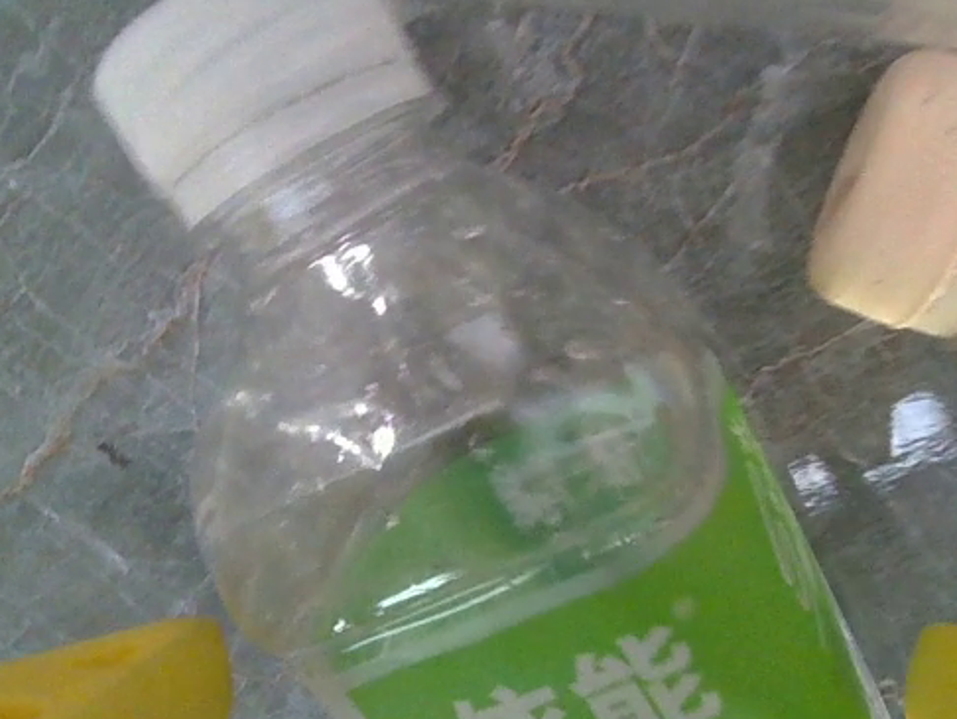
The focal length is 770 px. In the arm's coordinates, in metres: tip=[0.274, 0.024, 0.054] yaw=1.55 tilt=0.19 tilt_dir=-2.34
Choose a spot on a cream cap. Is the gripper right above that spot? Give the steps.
Cream cap: pixel (944, 188)
Where the gripper would land: (602, 498)
Error right in the image ~ 0.038 m
Error up in the image ~ 0.055 m
Image right, in the arm's axes = (cos(yaw), sin(yaw)) = (cos(1.55), sin(1.55)) = (0.021, 1.000)
Image up, in the arm's axes = (-sin(yaw), cos(yaw)) = (-1.000, 0.021)
Move = error right * image right + error up * image up = 0.038 * (0.021, 1.000) + 0.055 * (-1.000, 0.021) = (-0.054, 0.039) m
New position = tip + move = (0.274, 0.024) + (-0.054, 0.039) = (0.220, 0.063) m
Length of the move = sqrt((-0.054)**2 + 0.039**2) = 0.067 m
Lined up (within 0.02 m)? 0.067 >= 0.02, so no
